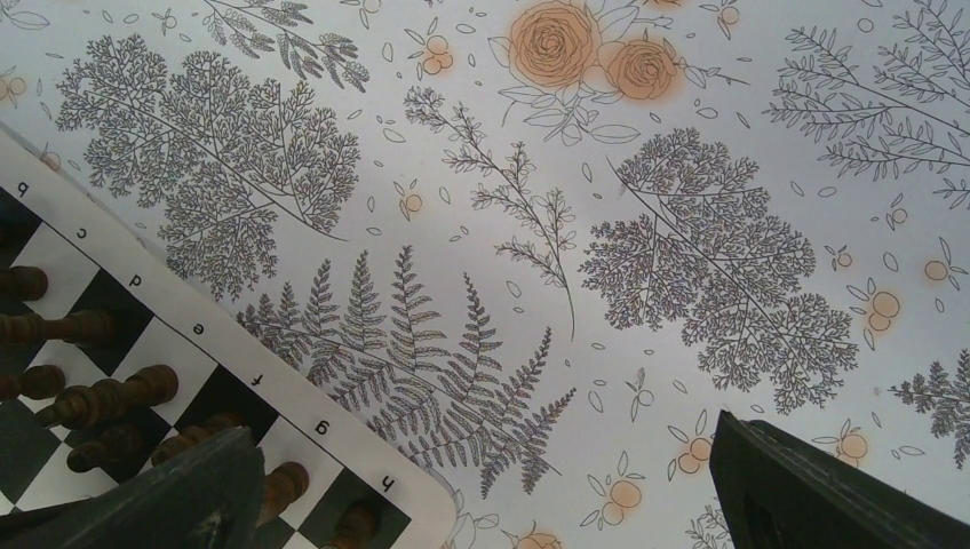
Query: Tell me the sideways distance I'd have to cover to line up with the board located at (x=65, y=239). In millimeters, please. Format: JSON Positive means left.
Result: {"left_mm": 206}
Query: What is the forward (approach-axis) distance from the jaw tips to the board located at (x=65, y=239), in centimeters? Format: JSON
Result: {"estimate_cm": 14.0}
